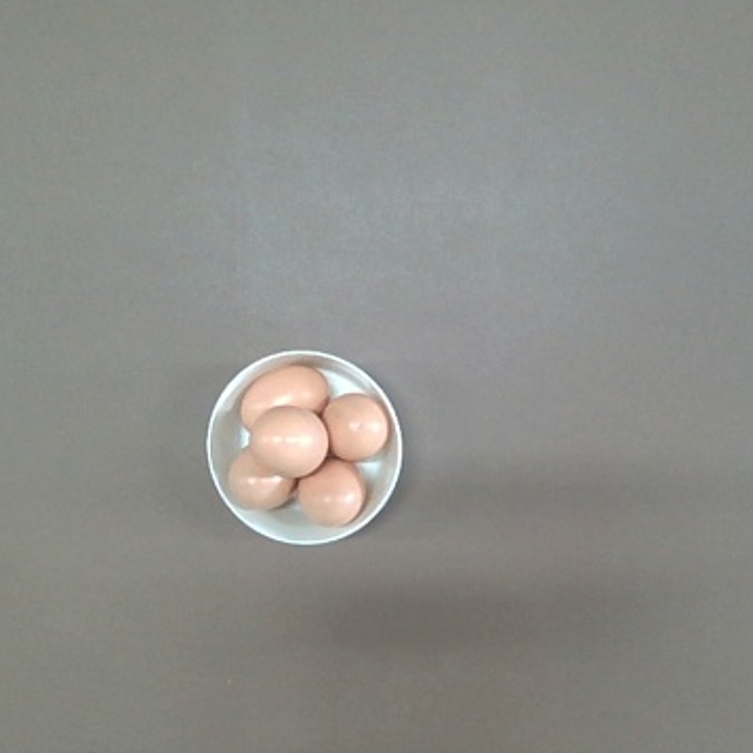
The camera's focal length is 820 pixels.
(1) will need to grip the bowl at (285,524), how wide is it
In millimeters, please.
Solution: 121 millimeters.
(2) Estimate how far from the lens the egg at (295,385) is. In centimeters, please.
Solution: 49.8 centimeters.
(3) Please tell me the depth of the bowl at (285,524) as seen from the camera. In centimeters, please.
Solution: 51.0 centimeters.
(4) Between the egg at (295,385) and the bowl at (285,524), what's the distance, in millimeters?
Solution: 87 millimeters.
